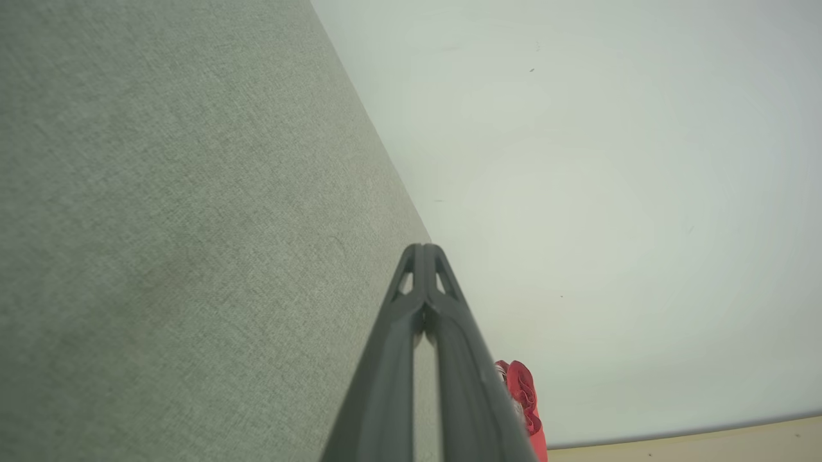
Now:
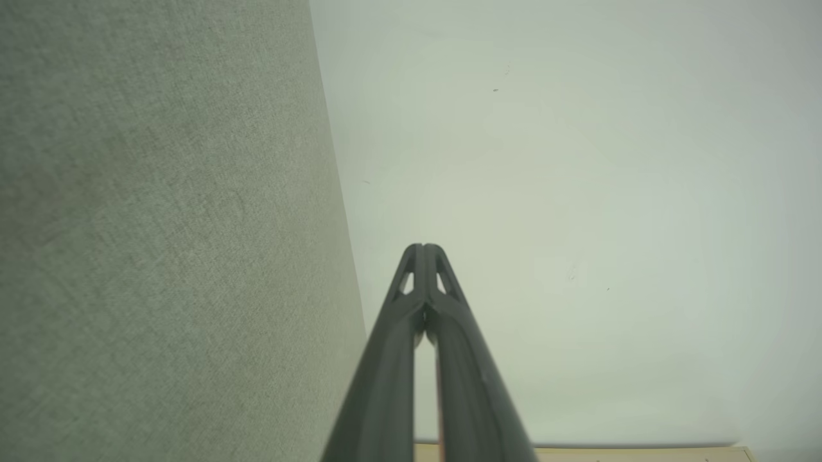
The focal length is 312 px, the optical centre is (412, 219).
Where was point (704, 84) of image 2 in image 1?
out of view
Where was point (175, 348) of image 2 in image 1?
[323, 367]
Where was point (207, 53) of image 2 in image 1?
[285, 140]
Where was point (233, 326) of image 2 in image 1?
[362, 345]
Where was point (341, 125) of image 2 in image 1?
[404, 157]
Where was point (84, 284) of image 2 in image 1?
[253, 326]
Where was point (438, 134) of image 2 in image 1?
[494, 131]
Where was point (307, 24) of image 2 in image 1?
[348, 86]
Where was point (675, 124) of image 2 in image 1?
[754, 19]
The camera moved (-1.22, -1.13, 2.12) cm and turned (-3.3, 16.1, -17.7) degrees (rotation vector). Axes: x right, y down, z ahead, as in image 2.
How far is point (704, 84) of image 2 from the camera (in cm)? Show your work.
Match in image 1: out of view, so can't triangulate
Depth ~ 49.5 cm
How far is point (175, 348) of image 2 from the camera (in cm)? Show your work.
Match in image 1: (323, 367)
Lens distortion: too large to triangulate
Depth ~ 14.9 cm
